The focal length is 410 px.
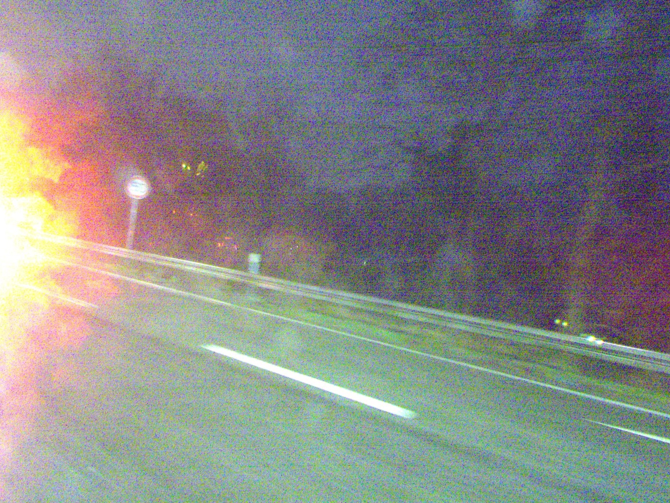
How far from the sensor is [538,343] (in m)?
7.22

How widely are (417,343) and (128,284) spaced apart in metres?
8.42

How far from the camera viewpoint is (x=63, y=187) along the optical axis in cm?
2417

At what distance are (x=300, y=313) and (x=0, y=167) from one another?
28.1m

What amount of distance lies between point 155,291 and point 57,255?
7533 mm

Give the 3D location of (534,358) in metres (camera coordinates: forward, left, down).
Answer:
(8.20, -4.03, 2.08)

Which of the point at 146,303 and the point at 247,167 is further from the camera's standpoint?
the point at 247,167

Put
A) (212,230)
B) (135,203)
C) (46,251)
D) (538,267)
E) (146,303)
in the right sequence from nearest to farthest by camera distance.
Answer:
(146,303) → (538,267) → (135,203) → (46,251) → (212,230)

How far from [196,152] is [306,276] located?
40.6ft

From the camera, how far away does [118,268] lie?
45.6 ft

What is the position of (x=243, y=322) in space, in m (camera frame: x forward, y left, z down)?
(8.37, 1.83, 1.39)

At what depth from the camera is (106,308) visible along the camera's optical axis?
7759mm

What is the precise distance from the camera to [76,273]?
486 inches

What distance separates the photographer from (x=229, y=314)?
9.05m

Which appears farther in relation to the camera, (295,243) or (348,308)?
(295,243)

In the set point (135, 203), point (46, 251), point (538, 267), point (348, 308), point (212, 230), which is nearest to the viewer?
point (348, 308)

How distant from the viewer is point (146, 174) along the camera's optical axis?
14491 mm

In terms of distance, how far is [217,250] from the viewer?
1752cm

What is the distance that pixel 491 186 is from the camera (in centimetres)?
1302

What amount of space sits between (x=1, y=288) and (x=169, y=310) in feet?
11.0

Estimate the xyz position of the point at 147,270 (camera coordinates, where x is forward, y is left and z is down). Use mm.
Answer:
(14629, 6564, 642)

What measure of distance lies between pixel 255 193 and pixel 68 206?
15.2 m
